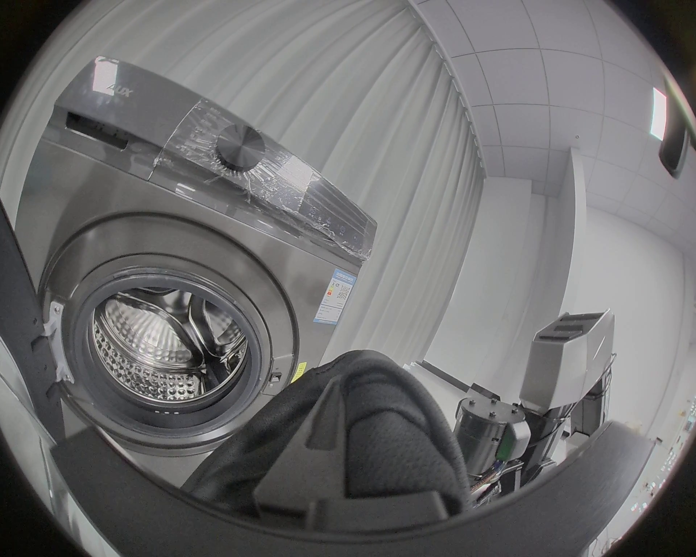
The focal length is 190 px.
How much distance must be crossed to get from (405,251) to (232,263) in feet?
3.825

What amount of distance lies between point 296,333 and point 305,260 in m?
0.143

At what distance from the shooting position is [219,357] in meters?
0.524

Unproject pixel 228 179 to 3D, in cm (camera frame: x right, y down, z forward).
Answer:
(-14.7, -12.0, 19.0)

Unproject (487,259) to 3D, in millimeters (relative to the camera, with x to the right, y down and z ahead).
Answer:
(1775, -242, 2055)

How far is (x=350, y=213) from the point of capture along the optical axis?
349 mm

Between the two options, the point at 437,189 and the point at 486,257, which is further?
the point at 486,257

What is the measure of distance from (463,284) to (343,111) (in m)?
2.278

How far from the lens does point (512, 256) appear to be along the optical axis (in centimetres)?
186.2

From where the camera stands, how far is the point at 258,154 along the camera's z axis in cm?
20.2

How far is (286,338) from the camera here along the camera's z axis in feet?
1.111

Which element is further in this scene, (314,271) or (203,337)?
(203,337)

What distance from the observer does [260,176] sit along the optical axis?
217mm

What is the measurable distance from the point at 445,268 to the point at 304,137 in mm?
1767

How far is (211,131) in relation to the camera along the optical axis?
0.519 ft

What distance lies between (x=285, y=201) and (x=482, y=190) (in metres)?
3.118

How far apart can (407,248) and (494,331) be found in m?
1.649

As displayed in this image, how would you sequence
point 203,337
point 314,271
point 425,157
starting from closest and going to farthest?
point 314,271
point 203,337
point 425,157

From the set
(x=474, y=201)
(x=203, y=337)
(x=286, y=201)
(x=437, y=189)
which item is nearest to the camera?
(x=286, y=201)

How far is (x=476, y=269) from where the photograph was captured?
2.119 m

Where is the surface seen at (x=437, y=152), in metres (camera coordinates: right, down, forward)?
(0.699, -0.982, 1.219)

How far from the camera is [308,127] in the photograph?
24.93 inches

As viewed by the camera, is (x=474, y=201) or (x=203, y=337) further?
(x=474, y=201)
